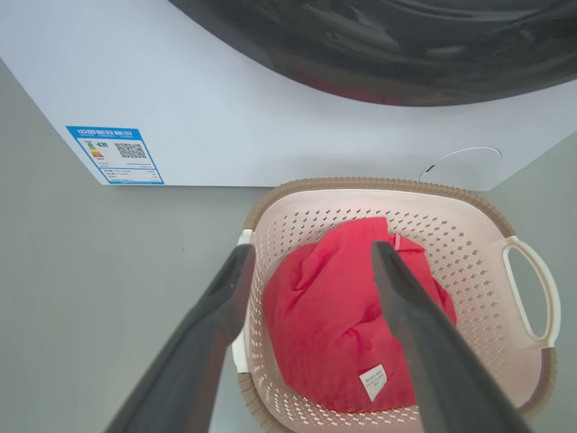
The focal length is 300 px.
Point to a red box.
not in frame
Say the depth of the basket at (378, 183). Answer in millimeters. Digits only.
304
